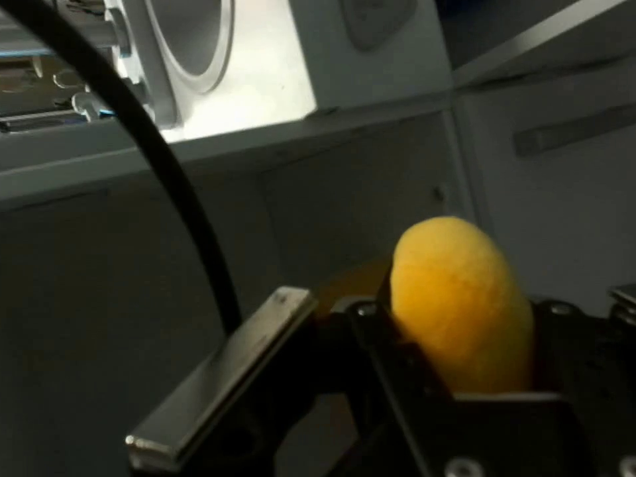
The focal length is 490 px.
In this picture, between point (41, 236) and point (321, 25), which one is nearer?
point (321, 25)

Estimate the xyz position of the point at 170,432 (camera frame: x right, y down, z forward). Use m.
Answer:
(-0.025, 0.033, 0.084)

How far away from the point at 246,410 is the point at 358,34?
178mm

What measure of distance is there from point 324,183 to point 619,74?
217mm

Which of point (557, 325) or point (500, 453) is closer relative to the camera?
point (500, 453)

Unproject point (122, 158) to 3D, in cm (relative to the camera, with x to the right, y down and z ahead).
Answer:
(-6.8, -2.8, 17.5)

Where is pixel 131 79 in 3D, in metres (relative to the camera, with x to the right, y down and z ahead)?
(-0.146, -0.125, 0.394)

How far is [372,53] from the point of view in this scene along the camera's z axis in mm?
220

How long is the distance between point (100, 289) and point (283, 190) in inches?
6.89

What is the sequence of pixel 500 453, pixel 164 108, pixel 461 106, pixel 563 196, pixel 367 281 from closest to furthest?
1. pixel 500 453
2. pixel 461 106
3. pixel 563 196
4. pixel 367 281
5. pixel 164 108

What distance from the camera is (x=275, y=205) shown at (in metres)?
0.468

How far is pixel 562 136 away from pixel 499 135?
0.041 metres

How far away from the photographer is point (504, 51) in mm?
235

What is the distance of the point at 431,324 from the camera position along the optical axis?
0.106 metres

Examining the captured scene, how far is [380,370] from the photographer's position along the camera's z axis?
0.317 feet

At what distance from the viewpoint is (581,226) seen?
293 mm

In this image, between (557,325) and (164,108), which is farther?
(164,108)

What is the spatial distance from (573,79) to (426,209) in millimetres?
121

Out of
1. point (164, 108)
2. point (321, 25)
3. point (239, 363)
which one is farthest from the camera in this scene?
point (164, 108)

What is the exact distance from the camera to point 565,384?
0.286 ft

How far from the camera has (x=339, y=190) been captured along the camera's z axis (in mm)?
367

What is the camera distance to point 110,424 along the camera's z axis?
419 millimetres

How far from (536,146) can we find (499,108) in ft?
0.102
